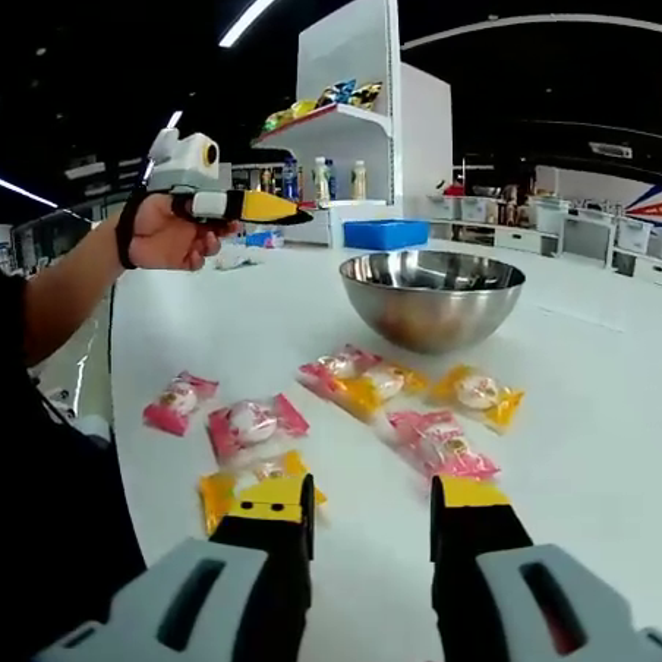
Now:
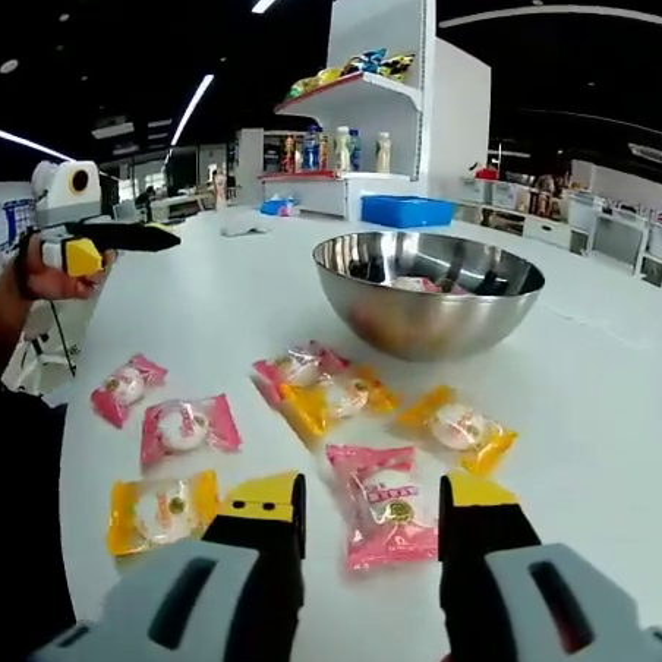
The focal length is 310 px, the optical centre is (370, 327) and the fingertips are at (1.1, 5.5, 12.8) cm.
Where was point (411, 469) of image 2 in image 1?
[453, 421]
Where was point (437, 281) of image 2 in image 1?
[437, 289]
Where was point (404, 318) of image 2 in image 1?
[423, 312]
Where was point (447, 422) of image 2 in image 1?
[470, 388]
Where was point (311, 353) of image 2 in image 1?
[348, 353]
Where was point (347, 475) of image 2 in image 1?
[408, 429]
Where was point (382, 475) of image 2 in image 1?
[434, 427]
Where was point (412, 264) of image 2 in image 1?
[414, 277]
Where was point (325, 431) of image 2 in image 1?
[376, 409]
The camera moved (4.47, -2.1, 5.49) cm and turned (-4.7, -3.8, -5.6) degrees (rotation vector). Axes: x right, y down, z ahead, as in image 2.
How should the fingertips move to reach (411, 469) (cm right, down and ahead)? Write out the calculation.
Match in image 1: (453, 421)
Lens distortion: small
Without the rotation = (453, 421) rotated by (4.7, 3.8, 5.6) degrees = (465, 404)
Parallax in y = 404 − 469 = -65 px
Pixels from centre = 404 − 327 = 77 px
Depth = (focal length × move down − pixels from centre × move ahead) ÷ parallax = (310 × (-2.1) − 77 × 5.49) ÷ (-65) = (-651 − 422.73) ÷ (-65) = -1073.73 ÷ (-65) = 16.5 cm
Right of the camera ≈ 2.4 cm
Down from the camera ≈ 8.2 cm
From the fingertips = (right, down, depth) − fingertips = (2.4, 8.2, 16.5) − (1.1, 5.5, 12.8) = (1.3, 2.7, 3.7) cm
Between the fingers? no
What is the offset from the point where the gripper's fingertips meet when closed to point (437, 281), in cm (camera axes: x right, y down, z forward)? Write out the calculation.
Match in image 1: (437, 289)
Lens distortion: small
Without the rotation = (437, 289) rotated by (4.7, 3.8, 5.6) degrees = (465, 270)
Parallax in x = 465 − 437 = 28 px
Pixels from centre = 465 − 370 = 95 px
Depth = (focal length × move right − pixels from centre × move ahead) ÷ parallax = (310 × 4.47 − 95 × 5.49) ÷ 28 = (1385.7 − 521.55) ÷ 28 = 864.15 ÷ 28 = 30.9 cm
Right of the camera = (x − centre x) × depth ÷ focal length = (437 − 370) × 30.9 ÷ 310 = 6.7 cm
Down from the camera = (y − centre y) × depth ÷ focal length = (281 − 327) × 30.9 ÷ 310 = -4.6 cm
From the fingertips = (right, down, depth) − fingertips = (6.7, -4.6, 30.9) − (1.1, 5.5, 12.8) = (5.6, -10.1, 18.1) cm
Between the fingers? no
